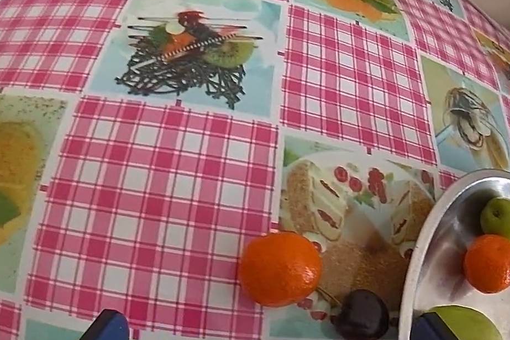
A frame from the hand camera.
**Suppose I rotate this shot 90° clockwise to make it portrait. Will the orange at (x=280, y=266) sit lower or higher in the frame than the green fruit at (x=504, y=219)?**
higher

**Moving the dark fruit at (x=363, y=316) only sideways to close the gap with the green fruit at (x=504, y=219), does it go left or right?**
right

